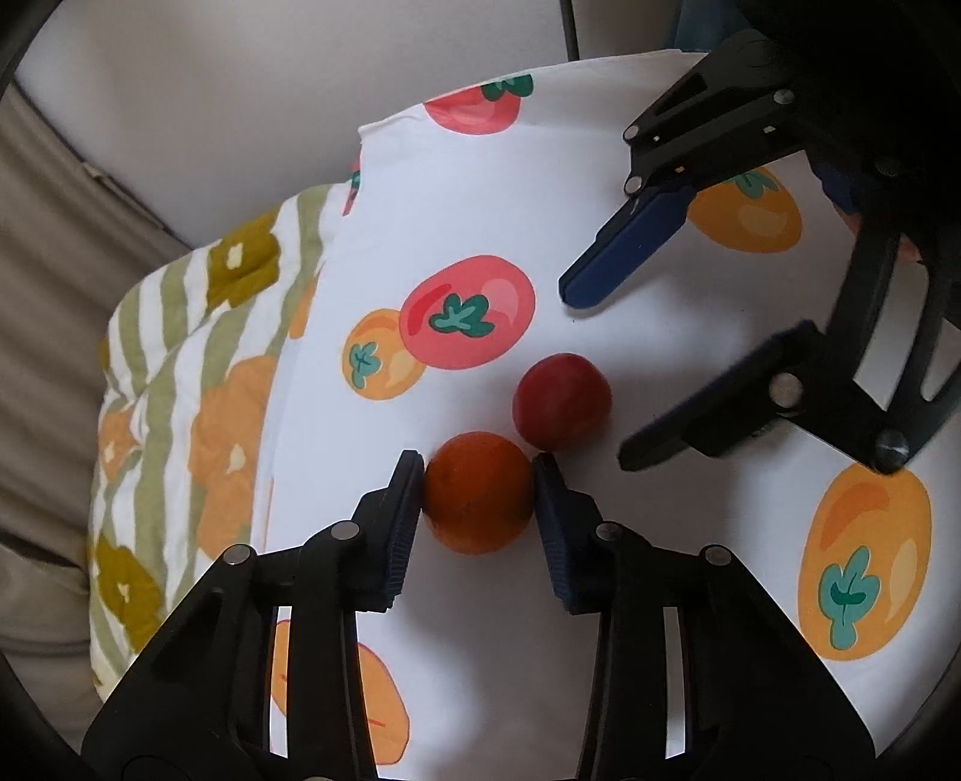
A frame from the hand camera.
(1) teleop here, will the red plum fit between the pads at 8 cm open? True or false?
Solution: true
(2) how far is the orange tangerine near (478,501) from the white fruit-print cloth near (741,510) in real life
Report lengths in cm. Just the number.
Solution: 9.4
